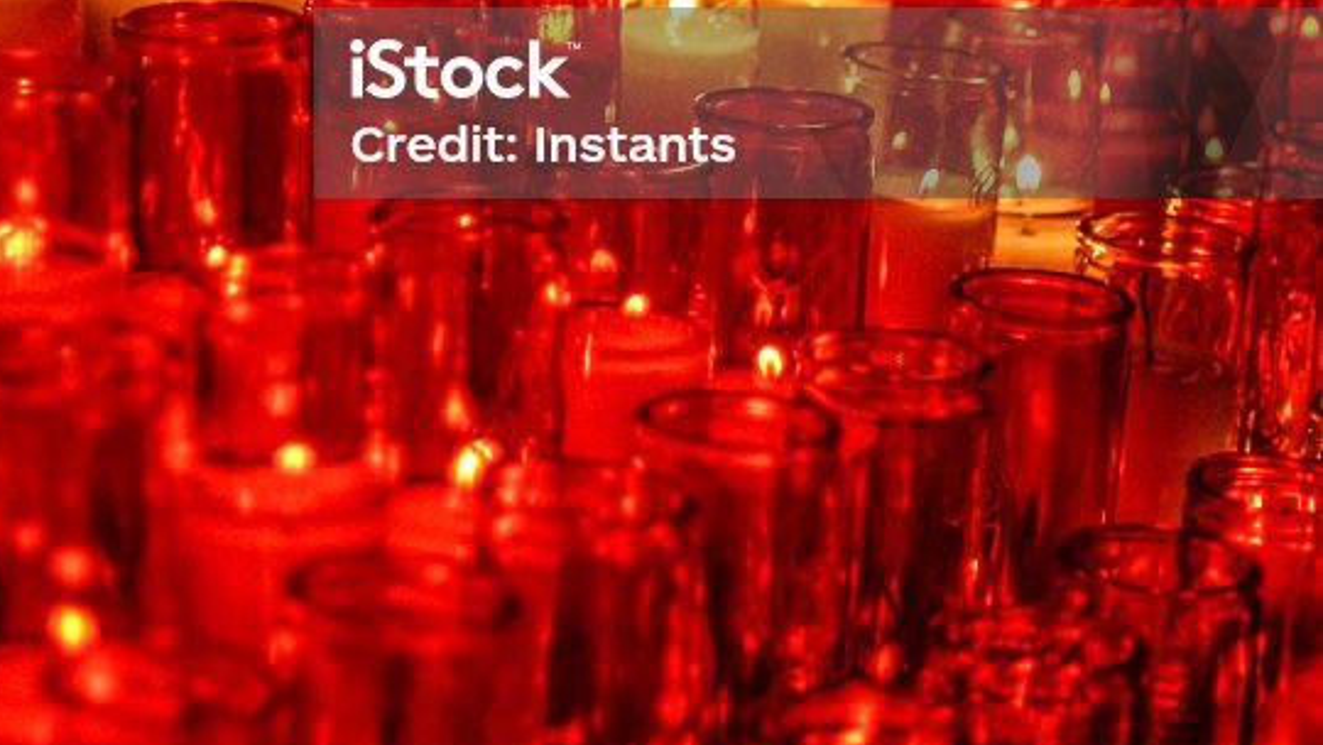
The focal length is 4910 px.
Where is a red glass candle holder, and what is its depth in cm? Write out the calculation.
Location: (910, 481)
Edge pixels: (897, 329), (922, 662)
Apparent size = sqrt((922 - 897)**2 + (662 - 329)**2) = 334 px
Physical size ~ 9.9 cm
Distance from the camera = focal length * physical size / apparent size = 4910 * 9.9 / 334 = 145.5 cm
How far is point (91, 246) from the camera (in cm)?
145.6
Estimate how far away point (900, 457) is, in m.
1.441
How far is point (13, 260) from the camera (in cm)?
145.0
